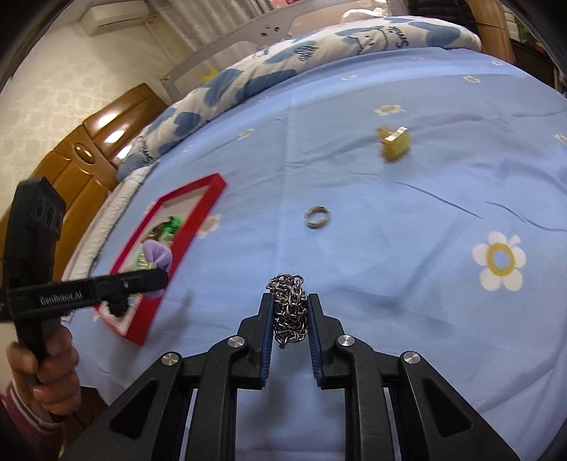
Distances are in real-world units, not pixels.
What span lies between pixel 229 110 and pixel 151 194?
0.515 m

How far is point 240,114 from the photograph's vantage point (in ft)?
2.226

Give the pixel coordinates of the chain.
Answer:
(289, 308)

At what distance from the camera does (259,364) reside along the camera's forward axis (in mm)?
67

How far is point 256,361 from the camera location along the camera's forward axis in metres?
0.068

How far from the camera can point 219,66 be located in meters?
1.307

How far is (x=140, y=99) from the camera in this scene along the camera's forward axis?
1.216 m

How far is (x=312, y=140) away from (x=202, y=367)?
326 millimetres

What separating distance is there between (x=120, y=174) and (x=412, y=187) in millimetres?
1255

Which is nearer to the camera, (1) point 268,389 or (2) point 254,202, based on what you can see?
(1) point 268,389

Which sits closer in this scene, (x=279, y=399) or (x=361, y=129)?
(x=279, y=399)

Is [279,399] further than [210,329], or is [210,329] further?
[210,329]

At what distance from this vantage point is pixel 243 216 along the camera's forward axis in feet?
0.875

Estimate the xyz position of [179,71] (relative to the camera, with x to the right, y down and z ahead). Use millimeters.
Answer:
(-867, -1335, 1295)

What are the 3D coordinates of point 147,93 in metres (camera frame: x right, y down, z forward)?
(-1.121, -1.151, 1.272)

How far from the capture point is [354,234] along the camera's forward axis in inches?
6.84

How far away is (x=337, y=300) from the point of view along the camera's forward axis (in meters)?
0.142

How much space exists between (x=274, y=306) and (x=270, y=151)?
299 millimetres
